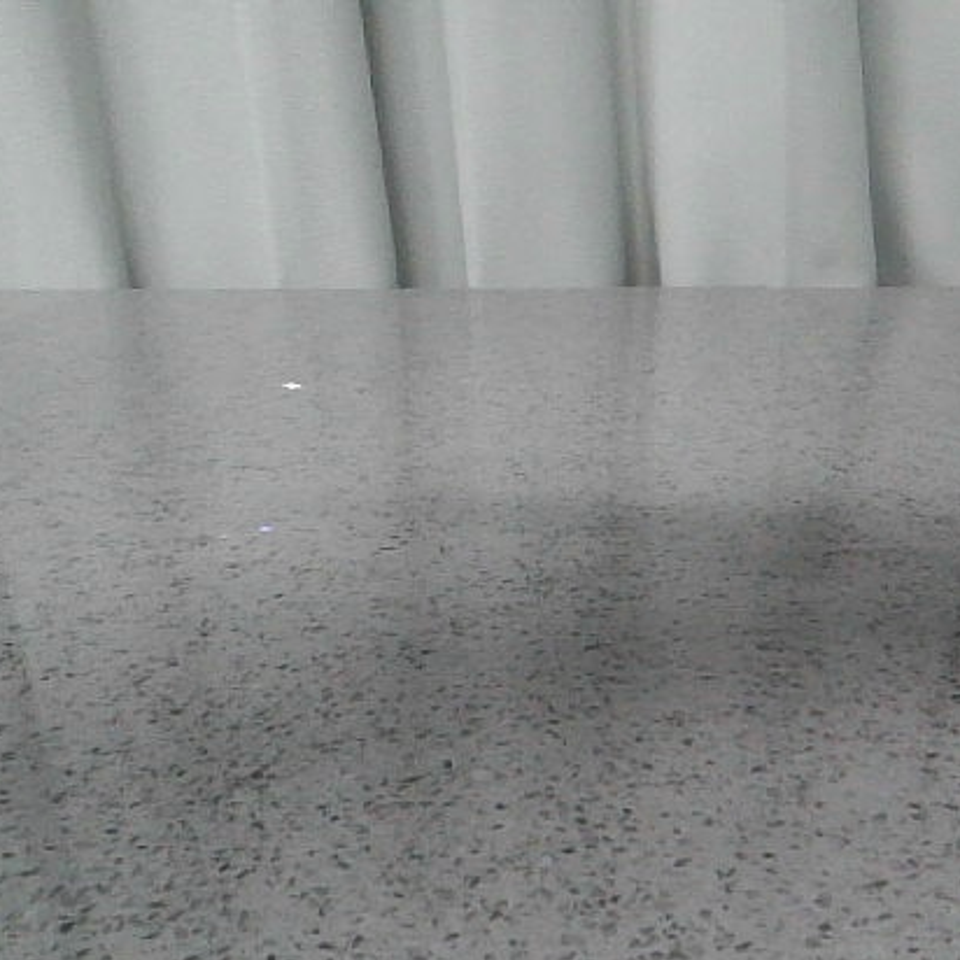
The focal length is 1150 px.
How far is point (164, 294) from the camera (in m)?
0.713
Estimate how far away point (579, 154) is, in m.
0.649
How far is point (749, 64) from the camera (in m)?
0.625
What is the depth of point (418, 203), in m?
0.703
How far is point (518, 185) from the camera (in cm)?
64.9
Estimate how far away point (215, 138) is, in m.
0.685
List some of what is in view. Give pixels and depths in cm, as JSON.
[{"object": "grey curtain backdrop", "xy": [271, 143], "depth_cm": 64.0}]
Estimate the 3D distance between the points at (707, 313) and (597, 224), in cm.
8.2
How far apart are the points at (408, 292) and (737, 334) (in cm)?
20.7
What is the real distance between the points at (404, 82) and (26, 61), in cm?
20.3
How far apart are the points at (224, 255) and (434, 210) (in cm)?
13.2
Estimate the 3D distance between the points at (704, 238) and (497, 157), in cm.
12.6
